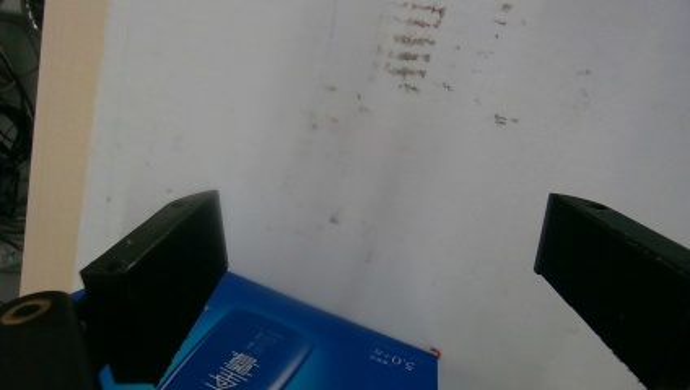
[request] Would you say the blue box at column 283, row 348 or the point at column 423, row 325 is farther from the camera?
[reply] point at column 423, row 325
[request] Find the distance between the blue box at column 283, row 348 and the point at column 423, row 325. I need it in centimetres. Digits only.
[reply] 11.3
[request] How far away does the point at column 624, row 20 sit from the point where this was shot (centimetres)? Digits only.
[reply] 22.4
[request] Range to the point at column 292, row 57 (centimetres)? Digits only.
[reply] 27.5
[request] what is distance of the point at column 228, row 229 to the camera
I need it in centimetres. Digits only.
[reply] 31.0
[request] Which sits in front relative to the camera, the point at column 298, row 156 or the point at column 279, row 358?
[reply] point at column 279, row 358
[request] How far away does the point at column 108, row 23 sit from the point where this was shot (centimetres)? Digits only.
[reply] 30.8
